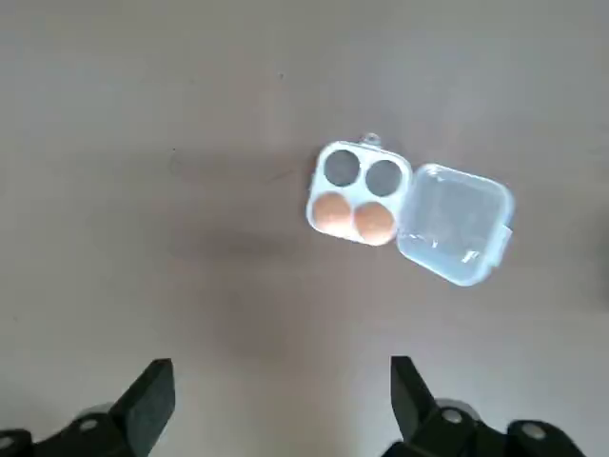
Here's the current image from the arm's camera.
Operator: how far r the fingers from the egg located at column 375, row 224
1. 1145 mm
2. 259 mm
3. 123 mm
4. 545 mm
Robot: 2.
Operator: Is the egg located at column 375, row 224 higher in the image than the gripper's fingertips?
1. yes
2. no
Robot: 1.
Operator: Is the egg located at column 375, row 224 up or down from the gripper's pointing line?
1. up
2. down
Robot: 1.
